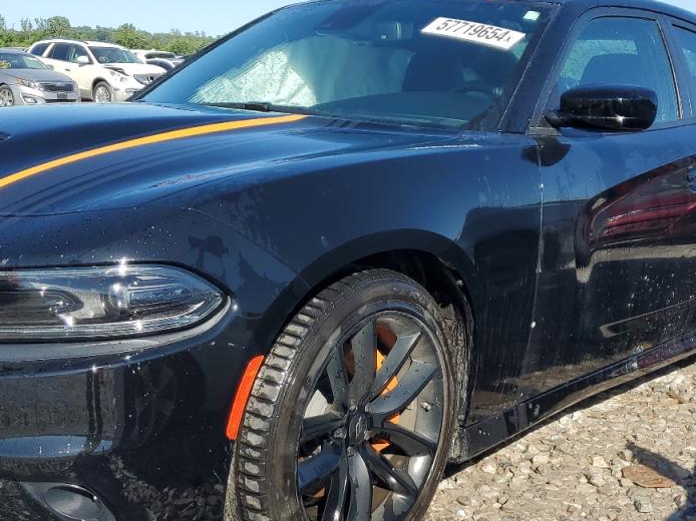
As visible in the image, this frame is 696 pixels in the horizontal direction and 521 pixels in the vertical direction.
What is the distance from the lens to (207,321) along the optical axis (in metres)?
1.98

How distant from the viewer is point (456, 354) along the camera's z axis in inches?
107

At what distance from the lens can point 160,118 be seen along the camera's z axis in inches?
110

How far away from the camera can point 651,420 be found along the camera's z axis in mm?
3919

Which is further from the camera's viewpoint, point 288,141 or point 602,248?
point 602,248

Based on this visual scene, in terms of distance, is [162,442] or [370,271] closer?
[162,442]

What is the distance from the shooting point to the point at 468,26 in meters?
3.26

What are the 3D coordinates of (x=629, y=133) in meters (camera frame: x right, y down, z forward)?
(0.95, -0.43, 3.30)

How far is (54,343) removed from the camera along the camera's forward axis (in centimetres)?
190

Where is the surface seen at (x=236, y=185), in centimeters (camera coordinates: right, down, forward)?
(-25, -17, 213)

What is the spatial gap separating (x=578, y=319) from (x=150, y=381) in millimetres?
1611

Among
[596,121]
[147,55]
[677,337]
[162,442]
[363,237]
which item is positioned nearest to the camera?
[162,442]

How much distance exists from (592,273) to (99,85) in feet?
61.6

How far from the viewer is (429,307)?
99.9 inches

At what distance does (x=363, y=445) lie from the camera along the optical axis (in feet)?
8.12

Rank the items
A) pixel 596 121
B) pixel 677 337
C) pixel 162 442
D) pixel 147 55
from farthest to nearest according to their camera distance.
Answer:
pixel 147 55 > pixel 677 337 > pixel 596 121 > pixel 162 442

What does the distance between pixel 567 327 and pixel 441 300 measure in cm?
52

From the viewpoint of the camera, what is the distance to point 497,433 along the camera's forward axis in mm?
2874

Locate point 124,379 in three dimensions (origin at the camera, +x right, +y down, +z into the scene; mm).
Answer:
(-444, 236, 1873)

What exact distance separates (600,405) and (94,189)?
2.67m

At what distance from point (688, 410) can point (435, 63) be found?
1.93m

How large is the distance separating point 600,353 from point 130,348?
1.87m

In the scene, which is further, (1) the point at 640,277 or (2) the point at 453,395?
(1) the point at 640,277
